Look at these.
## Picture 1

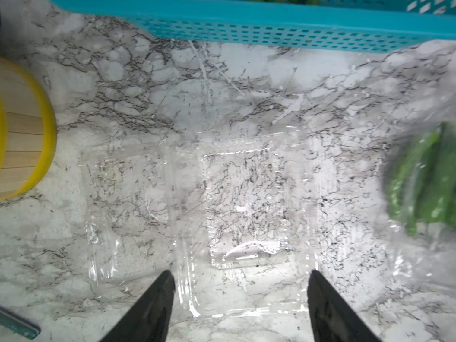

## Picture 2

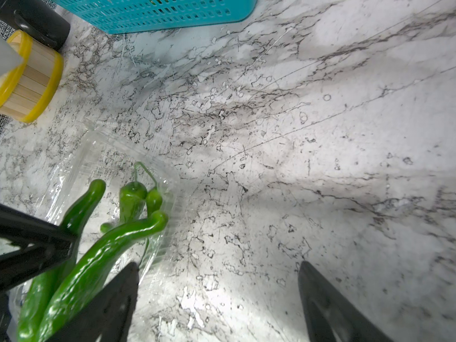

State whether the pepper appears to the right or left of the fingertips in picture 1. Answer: Right.
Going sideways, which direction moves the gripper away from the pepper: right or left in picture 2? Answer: Right.
